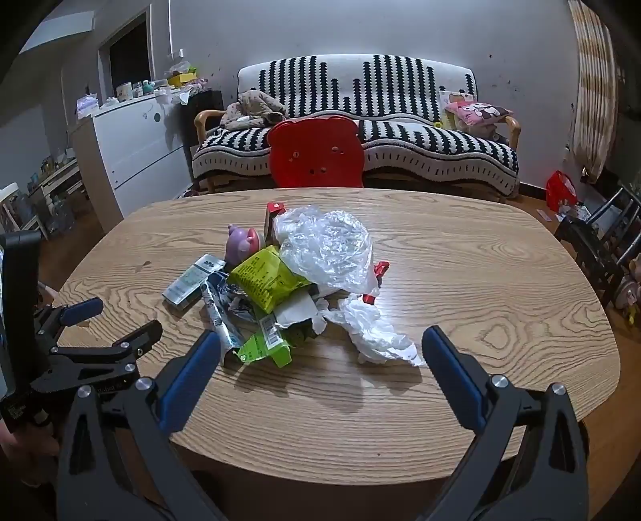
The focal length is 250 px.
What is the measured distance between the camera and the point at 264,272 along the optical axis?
0.25 metres

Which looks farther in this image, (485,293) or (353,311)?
(485,293)

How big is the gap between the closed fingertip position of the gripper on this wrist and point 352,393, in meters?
0.12

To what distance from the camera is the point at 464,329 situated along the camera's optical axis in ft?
0.82

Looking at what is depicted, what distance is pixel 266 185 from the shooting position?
114.3cm

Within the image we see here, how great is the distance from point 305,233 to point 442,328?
0.624 ft

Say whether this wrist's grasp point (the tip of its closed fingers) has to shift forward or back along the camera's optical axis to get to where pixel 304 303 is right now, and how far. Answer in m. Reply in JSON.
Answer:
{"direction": "forward", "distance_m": 0.109}

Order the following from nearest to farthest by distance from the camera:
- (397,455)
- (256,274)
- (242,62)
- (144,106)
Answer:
(397,455)
(256,274)
(144,106)
(242,62)

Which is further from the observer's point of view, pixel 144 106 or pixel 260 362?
pixel 144 106

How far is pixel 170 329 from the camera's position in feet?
0.89

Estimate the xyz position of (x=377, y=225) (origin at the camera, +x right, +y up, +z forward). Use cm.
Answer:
(10.0, 6.5, 42.4)

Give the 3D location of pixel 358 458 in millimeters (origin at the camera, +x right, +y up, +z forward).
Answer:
(32, -168, 160)

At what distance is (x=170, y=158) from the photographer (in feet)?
4.51

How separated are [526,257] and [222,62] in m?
2.12

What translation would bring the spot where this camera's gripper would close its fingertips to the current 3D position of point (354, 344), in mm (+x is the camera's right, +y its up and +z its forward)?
(34, -51, 124)

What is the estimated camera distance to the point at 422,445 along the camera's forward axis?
0.16m

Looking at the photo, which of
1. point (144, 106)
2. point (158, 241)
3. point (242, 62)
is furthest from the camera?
point (242, 62)

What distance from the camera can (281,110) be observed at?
1.28 meters

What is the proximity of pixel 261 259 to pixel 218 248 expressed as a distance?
0.609 feet

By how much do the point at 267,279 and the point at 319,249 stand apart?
6.2 cm

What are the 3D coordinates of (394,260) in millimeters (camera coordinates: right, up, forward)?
(108, 4, 352)

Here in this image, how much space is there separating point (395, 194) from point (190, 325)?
1.552 feet

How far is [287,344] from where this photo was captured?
0.22m

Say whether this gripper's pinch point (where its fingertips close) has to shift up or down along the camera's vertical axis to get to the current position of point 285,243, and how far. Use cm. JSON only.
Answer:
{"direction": "up", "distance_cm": 5.7}

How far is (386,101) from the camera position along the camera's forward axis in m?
1.22

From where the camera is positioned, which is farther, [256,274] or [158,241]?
[158,241]

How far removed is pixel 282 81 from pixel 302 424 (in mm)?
1710
